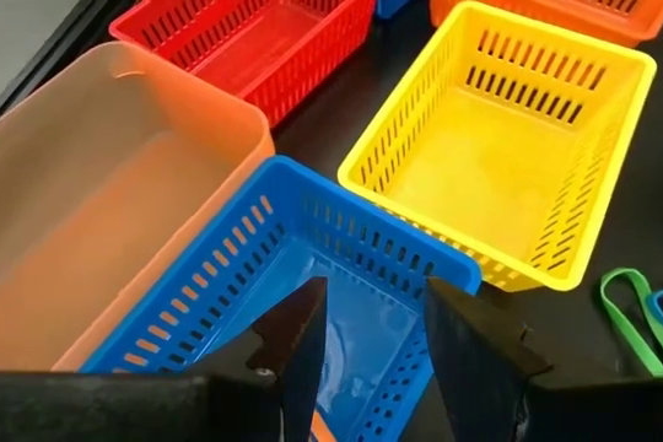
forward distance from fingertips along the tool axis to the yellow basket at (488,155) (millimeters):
156
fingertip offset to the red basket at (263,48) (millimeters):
left 72; up 80; forward 239
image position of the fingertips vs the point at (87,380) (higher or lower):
higher
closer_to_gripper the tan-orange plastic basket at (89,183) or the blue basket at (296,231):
blue basket
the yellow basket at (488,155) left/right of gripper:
right
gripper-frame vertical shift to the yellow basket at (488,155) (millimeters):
up 11
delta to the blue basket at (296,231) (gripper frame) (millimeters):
left 37; down 26; forward 117
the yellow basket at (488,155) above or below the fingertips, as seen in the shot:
above
